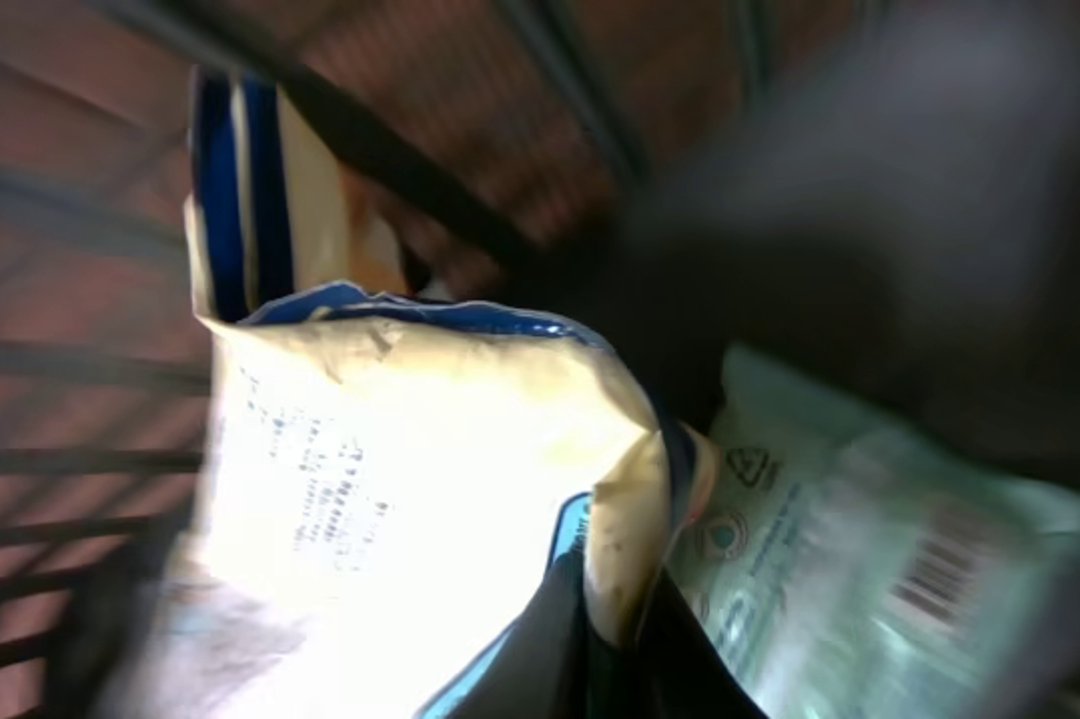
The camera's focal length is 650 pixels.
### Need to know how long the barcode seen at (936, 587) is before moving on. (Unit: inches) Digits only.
1.0

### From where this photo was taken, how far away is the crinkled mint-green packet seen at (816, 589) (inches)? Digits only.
5.8

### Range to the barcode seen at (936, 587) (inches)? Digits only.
5.7

